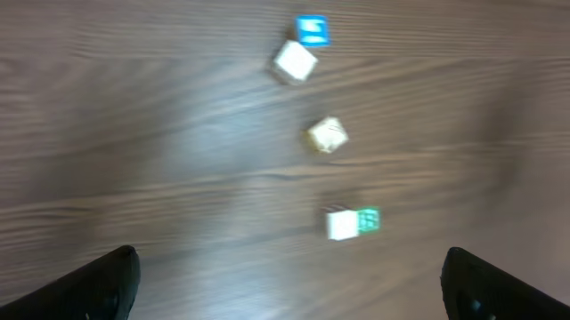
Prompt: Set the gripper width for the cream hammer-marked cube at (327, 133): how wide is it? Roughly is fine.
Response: ~4 cm

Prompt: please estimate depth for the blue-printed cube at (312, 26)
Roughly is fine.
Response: ~29 cm

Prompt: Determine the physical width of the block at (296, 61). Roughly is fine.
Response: ~4 cm

